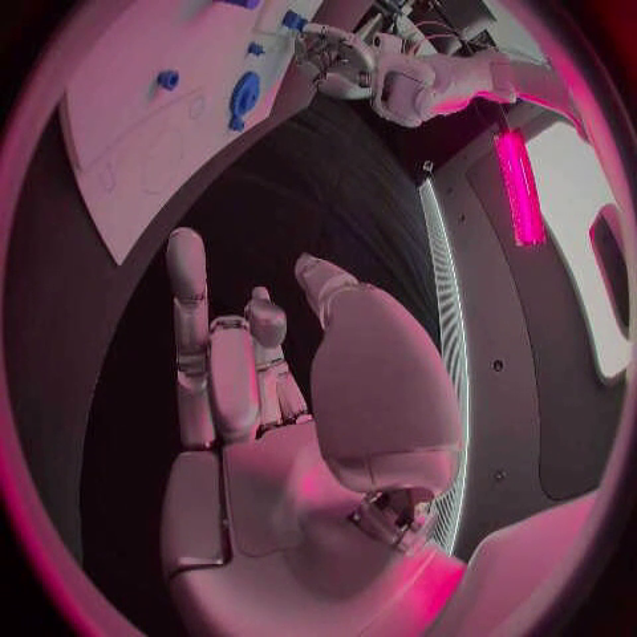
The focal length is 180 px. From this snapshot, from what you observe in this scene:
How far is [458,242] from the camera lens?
1.746 meters

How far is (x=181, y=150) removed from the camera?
13.7cm

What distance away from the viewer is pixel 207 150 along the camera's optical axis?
0.629 feet

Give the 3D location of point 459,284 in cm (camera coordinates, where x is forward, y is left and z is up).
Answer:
(162.6, -166.8, 30.6)

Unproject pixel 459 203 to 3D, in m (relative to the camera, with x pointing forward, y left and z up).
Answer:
(1.794, -2.029, 1.273)

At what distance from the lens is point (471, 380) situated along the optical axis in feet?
4.091

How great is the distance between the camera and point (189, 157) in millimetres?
160

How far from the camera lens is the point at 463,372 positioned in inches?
52.63

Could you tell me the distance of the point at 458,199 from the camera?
1.819m

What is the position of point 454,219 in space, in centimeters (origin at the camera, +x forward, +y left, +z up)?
(185.7, -192.8, 108.1)

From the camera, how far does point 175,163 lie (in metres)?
0.143

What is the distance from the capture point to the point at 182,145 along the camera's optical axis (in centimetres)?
13.4
